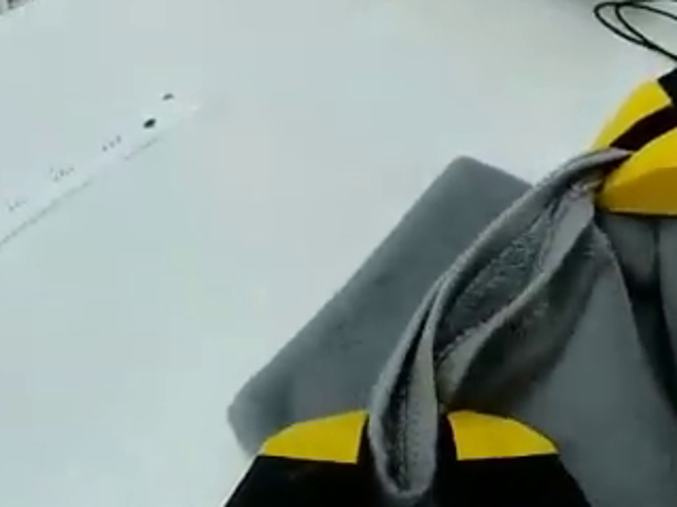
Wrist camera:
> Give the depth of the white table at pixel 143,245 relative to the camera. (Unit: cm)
23.7
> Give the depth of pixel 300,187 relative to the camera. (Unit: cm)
25.5
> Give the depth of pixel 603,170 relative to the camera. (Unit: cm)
14.5
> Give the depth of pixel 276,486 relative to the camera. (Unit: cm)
8.0
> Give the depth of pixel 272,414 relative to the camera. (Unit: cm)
16.1
